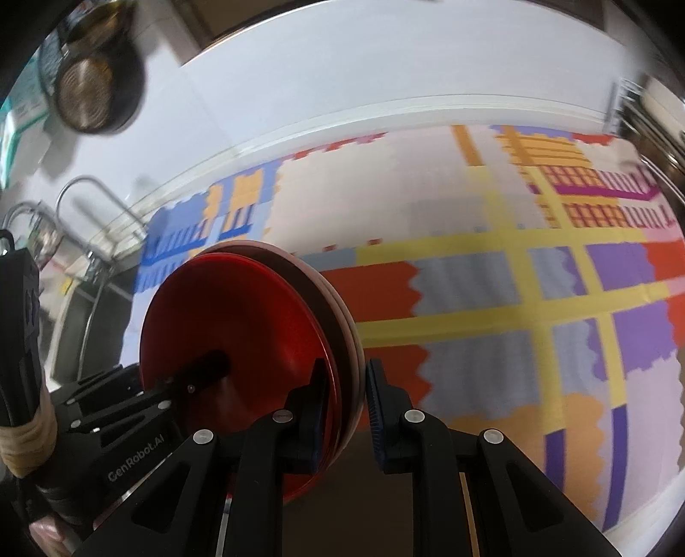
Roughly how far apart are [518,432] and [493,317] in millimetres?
104

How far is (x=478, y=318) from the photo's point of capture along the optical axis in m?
0.211

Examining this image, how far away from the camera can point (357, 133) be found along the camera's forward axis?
1.153 feet

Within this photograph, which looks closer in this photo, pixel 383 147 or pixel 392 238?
pixel 392 238

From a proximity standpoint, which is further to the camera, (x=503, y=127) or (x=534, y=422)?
(x=503, y=127)

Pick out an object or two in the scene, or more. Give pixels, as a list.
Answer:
- dark pan (96, 82)

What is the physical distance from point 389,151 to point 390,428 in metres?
0.358

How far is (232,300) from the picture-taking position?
0.479 feet

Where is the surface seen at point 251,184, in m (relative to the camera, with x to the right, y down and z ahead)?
(-0.157, -0.182, 0.388)

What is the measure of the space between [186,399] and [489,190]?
35.9cm

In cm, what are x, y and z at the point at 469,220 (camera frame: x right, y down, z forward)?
(13.3, -8.1, 25.8)

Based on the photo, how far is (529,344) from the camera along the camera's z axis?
18.7 centimetres

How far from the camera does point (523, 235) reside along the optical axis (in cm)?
23.2

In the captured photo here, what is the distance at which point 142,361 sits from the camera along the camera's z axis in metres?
0.119

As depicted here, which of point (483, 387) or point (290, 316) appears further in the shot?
point (483, 387)

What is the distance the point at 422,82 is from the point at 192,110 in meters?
0.360

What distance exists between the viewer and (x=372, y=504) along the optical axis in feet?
0.536

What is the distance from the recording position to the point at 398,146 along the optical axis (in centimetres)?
33.1
